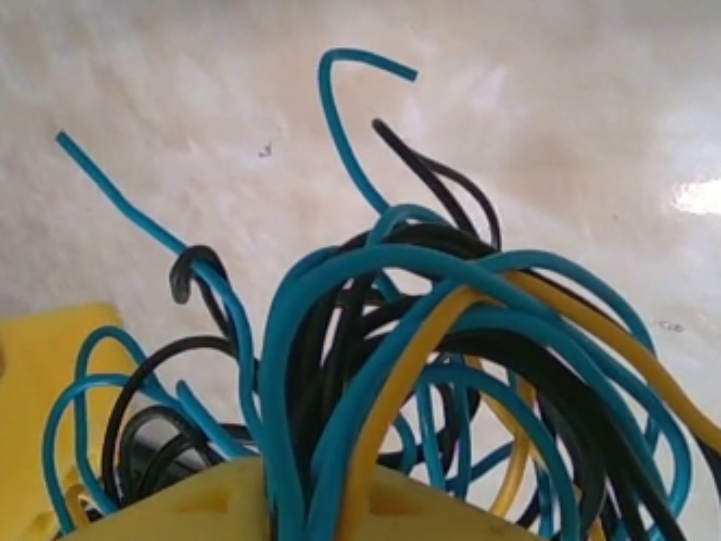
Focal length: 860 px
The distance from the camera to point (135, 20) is 29.6cm.
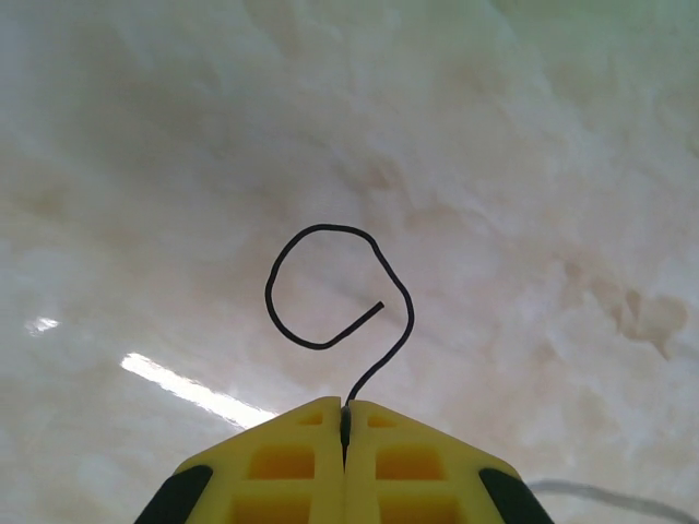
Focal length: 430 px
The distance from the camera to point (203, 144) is 14.5cm.
